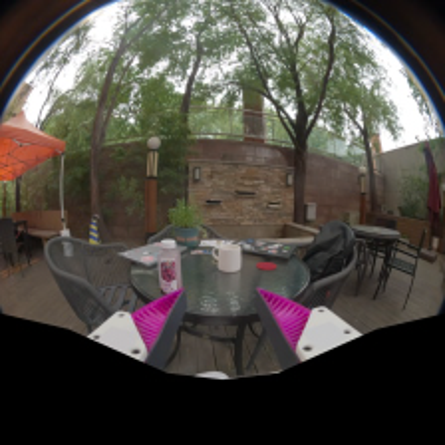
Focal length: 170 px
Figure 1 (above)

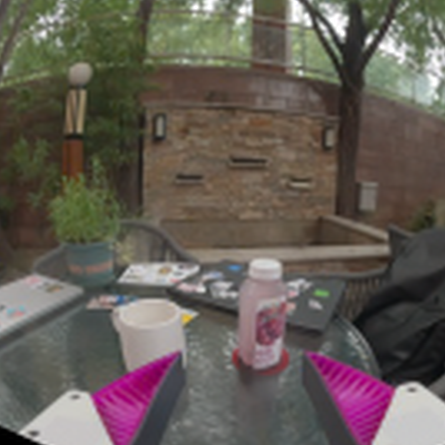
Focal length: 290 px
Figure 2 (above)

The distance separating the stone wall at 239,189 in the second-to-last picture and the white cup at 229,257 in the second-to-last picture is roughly three hundred thirty-eight centimetres.
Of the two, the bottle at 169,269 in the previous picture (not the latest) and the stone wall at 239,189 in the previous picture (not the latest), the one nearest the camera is the bottle.
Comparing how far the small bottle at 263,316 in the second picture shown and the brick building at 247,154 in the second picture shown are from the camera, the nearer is the small bottle.
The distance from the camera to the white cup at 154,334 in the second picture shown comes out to thirty-two centimetres.
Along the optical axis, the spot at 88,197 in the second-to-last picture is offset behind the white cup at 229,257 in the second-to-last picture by two hundred sixteen centimetres.
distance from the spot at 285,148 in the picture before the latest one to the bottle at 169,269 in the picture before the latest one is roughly four hundred thirty-four centimetres
